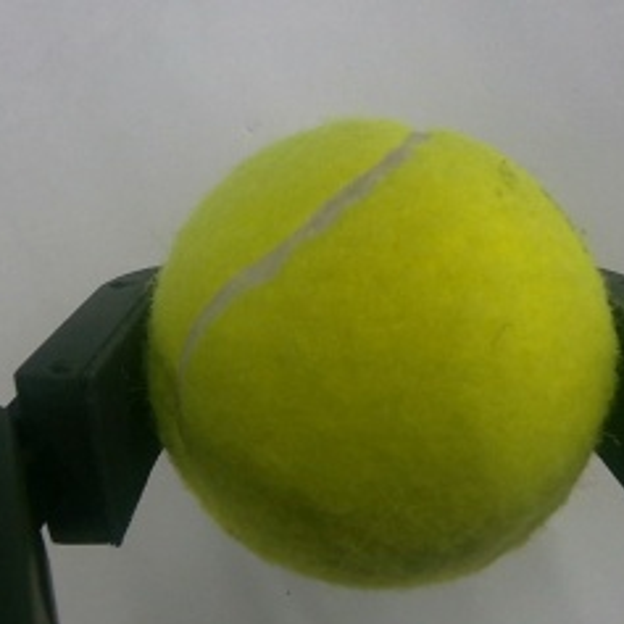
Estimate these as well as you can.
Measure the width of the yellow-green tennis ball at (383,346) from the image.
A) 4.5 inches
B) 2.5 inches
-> B
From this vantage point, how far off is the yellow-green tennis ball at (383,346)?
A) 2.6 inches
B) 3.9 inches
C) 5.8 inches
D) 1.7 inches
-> A
